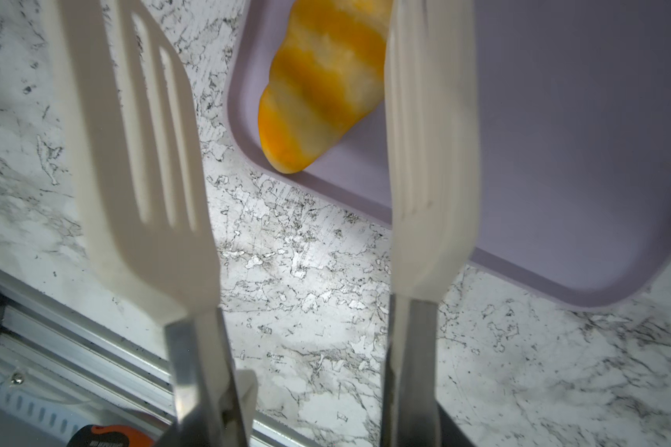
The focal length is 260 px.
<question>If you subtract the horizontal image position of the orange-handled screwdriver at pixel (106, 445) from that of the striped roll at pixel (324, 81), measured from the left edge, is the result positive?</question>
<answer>yes</answer>
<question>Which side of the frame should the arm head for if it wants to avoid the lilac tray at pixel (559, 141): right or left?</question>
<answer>left</answer>
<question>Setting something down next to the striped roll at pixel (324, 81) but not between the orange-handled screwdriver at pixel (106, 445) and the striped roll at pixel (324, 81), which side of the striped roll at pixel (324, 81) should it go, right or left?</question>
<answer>right</answer>
